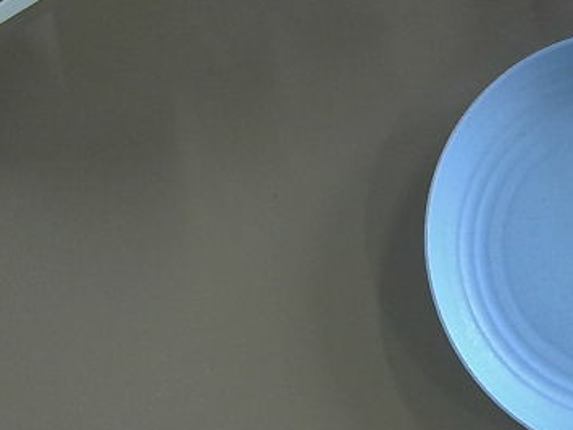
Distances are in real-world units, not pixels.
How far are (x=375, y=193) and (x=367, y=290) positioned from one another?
0.05 m

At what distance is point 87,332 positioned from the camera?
15.79 inches

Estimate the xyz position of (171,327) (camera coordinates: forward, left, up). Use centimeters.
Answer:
(39.9, 6.0, -5.9)

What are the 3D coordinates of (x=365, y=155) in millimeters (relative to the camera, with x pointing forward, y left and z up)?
(410, -43, 32)

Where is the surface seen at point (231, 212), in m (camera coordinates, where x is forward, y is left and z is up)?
(0.408, 0.029, 0.001)

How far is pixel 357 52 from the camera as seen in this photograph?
421 mm

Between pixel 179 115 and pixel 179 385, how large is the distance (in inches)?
5.67

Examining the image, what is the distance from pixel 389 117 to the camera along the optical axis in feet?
1.36

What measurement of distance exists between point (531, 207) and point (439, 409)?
11.9cm

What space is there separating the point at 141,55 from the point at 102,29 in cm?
2.5

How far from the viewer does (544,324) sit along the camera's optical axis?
0.38m

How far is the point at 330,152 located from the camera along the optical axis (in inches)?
16.20

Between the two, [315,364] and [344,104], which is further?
[344,104]

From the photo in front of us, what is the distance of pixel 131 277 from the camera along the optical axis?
0.41 metres

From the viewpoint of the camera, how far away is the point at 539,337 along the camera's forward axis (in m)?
0.38

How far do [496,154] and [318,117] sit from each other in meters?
0.10

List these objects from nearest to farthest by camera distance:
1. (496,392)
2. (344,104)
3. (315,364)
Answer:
1. (496,392)
2. (315,364)
3. (344,104)

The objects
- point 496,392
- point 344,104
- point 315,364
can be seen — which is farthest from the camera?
point 344,104

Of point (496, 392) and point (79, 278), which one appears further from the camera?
point (79, 278)

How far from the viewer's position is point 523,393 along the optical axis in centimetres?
37.0

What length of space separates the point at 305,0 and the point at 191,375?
21.3 cm

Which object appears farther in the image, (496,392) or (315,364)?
(315,364)

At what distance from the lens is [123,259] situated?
40.7 centimetres
